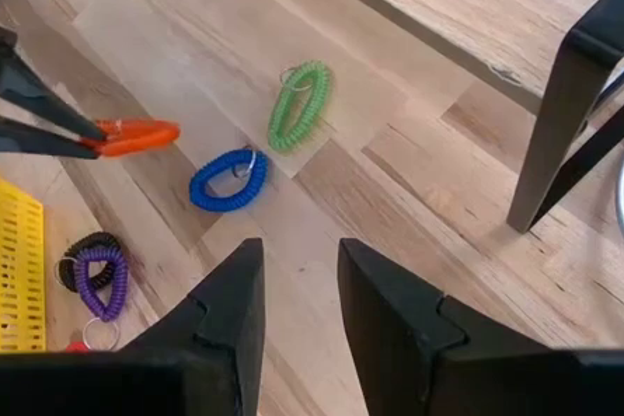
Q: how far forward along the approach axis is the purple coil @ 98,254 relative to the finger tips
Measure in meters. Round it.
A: Roughly 0.19 meters.
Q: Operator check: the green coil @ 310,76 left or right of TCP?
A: The answer is right.
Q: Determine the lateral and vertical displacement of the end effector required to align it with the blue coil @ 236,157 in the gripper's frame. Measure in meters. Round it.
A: The sideways and vertical offset from the gripper's axis to the blue coil @ 236,157 is 0.03 meters to the left and 0.04 meters down.
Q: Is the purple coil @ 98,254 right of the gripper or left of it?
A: From what I can see, left.
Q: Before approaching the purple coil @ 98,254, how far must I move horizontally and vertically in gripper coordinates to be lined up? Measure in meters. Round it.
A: Move 0.13 meters to the left and 0.11 meters down.
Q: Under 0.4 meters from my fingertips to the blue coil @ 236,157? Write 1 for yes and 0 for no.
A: 1
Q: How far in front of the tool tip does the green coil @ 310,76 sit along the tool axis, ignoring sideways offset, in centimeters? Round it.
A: Looks like 23 centimeters.
